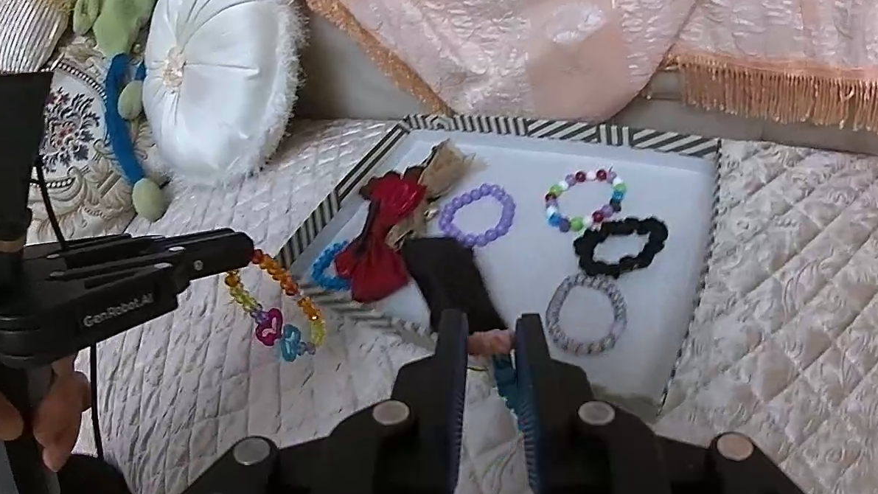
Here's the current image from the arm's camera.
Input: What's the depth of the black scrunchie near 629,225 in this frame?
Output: 325 millimetres
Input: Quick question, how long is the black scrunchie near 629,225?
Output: 67 millimetres
